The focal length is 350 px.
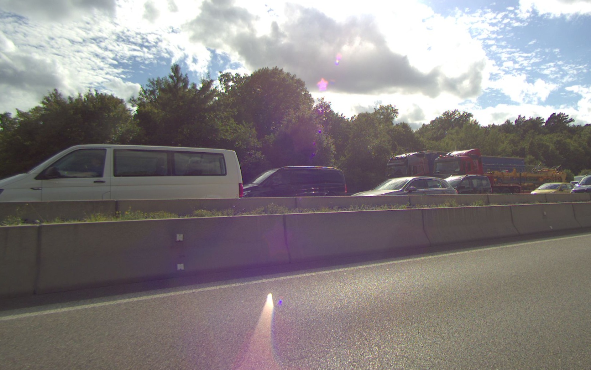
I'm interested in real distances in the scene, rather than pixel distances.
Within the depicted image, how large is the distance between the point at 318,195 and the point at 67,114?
2860 cm

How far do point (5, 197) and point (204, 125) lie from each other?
27.8 metres

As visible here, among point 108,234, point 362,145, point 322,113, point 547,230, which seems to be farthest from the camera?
point 322,113

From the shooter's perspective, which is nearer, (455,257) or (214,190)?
(455,257)

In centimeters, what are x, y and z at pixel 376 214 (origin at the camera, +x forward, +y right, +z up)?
(736, 171, -59)

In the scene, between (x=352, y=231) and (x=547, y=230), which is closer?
(x=352, y=231)

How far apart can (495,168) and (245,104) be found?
130 ft

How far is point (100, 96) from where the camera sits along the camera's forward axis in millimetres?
31787

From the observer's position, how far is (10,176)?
655 cm

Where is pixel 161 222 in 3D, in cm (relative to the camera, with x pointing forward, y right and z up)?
(528, -199, -54)

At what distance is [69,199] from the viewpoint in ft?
19.1

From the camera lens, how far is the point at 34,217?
5530 millimetres

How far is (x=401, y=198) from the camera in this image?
9.35 metres

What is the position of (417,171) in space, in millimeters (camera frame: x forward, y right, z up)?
(27104, 9526, 1023)

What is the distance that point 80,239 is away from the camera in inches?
188

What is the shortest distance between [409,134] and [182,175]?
61.7 m

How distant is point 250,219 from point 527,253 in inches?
219

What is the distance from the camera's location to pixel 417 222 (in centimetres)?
785

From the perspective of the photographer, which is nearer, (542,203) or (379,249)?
(379,249)

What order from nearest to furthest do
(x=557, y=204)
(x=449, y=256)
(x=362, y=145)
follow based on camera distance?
(x=449, y=256), (x=557, y=204), (x=362, y=145)

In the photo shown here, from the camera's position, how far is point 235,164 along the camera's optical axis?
340 inches

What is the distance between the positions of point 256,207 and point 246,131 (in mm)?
30626

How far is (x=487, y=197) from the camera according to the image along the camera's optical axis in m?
11.2
